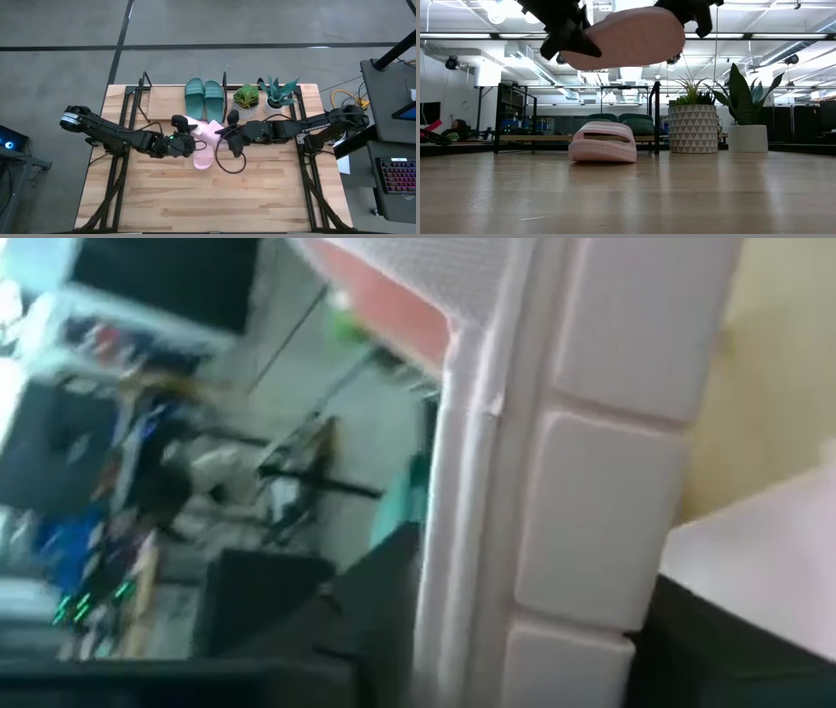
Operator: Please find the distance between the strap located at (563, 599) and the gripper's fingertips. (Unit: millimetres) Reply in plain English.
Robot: The strap located at (563, 599) sits 44 mm from the gripper's fingertips.
